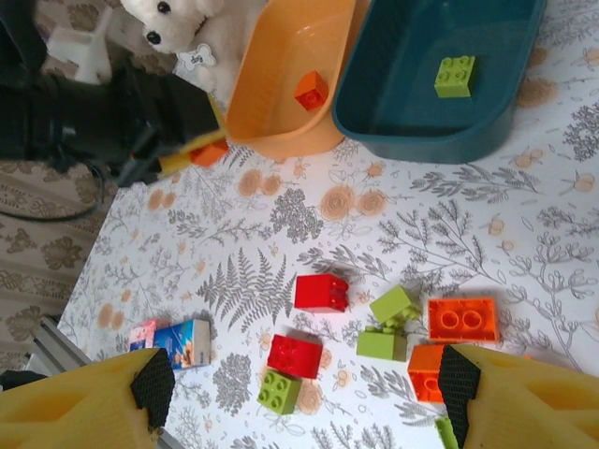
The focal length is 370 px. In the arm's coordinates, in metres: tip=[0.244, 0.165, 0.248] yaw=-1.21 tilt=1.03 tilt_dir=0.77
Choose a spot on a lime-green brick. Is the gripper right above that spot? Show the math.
Lime-green brick: pixel (379, 343)
Where the gripper would land: (480, 388)
Offset right in the image ~ -0.063 m
Offset up in the image ~ 0.034 m
Image right, in the arm's axes = (cos(yaw), sin(yaw)) = (cos(-1.21), sin(-1.21)) = (0.353, -0.936)
Image up, in the arm's axes = (-sin(yaw), cos(yaw)) = (0.936, 0.353)
Move = offset right * image right + offset up * image up = -0.063 * (0.353, -0.936) + 0.034 * (0.936, 0.353) = (0.010, 0.071) m
Target = tip + move = (0.244, 0.165) + (0.010, 0.071) = (0.254, 0.236) m
Length of the move = sqrt(0.010**2 + 0.071**2) = 0.072 m
Lined up (within 0.02 m)? 0.072 >= 0.02, so no
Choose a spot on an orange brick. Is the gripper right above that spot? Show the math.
Orange brick: pixel (425, 360)
Where the gripper would land: (480, 388)
Offset right in the image ~ -0.030 m
Offset up in the image ~ 0.020 m
Image right, in the arm's axes = (cos(yaw), sin(yaw)) = (cos(-1.21), sin(-1.21)) = (0.353, -0.936)
Image up, in the arm's axes = (-sin(yaw), cos(yaw)) = (0.936, 0.353)
Move = offset right * image right + offset up * image up = -0.030 * (0.353, -0.936) + 0.020 * (0.936, 0.353) = (0.008, 0.035) m
Target = tip + move = (0.244, 0.165) + (0.008, 0.035) = (0.252, 0.200) m
Length of the move = sqrt(0.008**2 + 0.035**2) = 0.036 m
Lined up (within 0.02 m)? 0.036 >= 0.02, so no
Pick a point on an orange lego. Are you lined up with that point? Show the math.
Orange lego: pixel (456, 318)
Where the gripper would land: (480, 388)
Offset right in the image ~ -0.004 m
Offset up in the image ~ 0.050 m
Image right, in the arm's axes = (cos(yaw), sin(yaw)) = (cos(-1.21), sin(-1.21)) = (0.353, -0.936)
Image up, in the arm's axes = (-sin(yaw), cos(yaw)) = (0.936, 0.353)
Move = offset right * image right + offset up * image up = -0.004 * (0.353, -0.936) + 0.050 * (0.936, 0.353) = (0.045, 0.021) m
Target = tip + move = (0.244, 0.165) + (0.045, 0.021) = (0.289, 0.186) m
Length of the move = sqrt(0.045**2 + 0.021**2) = 0.050 m
Lined up (within 0.02 m)? 0.050 >= 0.02, so no
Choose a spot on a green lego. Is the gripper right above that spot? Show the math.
Green lego: pixel (454, 81)
Where the gripper would land: (480, 388)
Offset right in the image ~ 0.039 m (as if seen from straight overhead; perspective puts the point's pixel left of the landing spot)
Offset up in the image ~ 0.265 m
Image right, in the arm's axes = (cos(yaw), sin(yaw)) = (cos(-1.21), sin(-1.21)) = (0.353, -0.936)
Image up, in the arm's axes = (-sin(yaw), cos(yaw)) = (0.936, 0.353)
Move = offset right * image right + offset up * image up = 0.039 * (0.353, -0.936) + 0.265 * (0.936, 0.353) = (0.262, 0.057) m
Target = tip + move = (0.244, 0.165) + (0.262, 0.057) = (0.506, 0.222) m
Length of the move = sqrt(0.262**2 + 0.057**2) = 0.268 m
Lined up (within 0.02 m)? 0.268 >= 0.02, so no
